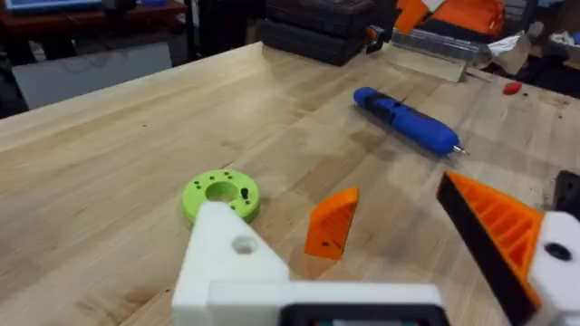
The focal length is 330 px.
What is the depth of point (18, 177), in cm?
39.9
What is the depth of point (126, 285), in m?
0.303
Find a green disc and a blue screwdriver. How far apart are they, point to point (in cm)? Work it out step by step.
Green disc: at (224, 186), depth ~ 40.0 cm
Blue screwdriver: at (415, 125), depth ~ 52.6 cm
Difference across the image ~ 29.4 cm
Depth difference = 52.6 - 40.0 = 12.6 cm
Total distance = sqrt(difference across the image**2 + depth difference**2) = sqrt(29.4**2 + 12.6**2) = 32.0 cm
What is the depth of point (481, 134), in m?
0.591
